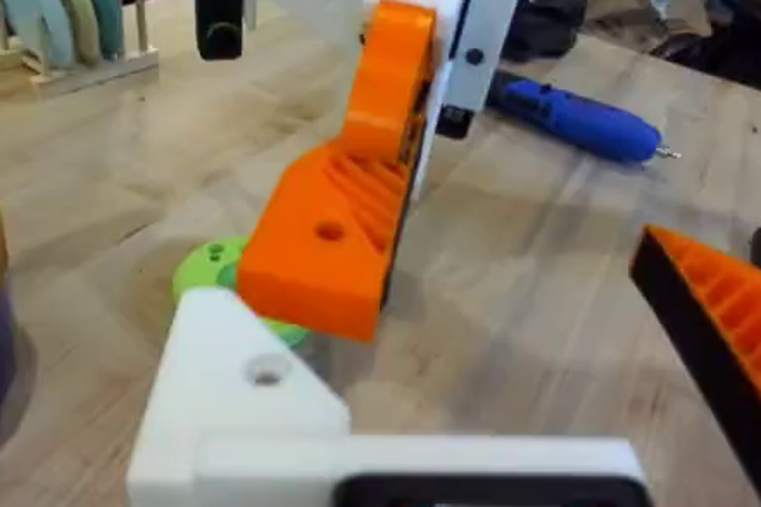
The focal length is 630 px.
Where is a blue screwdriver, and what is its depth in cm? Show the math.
Position in the image: (596, 126)
Edges: (577, 146), (593, 100)
Apparent span = √((593 - 577)² + (146 - 100)²) = 49 px
Actual span ≈ 4.6 cm
Distance = focal length × actual span / apparent span = 630 × 4.6 / 49 = 59.1 cm
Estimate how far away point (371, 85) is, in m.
0.184
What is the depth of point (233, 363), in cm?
10.8
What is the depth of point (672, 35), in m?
1.540
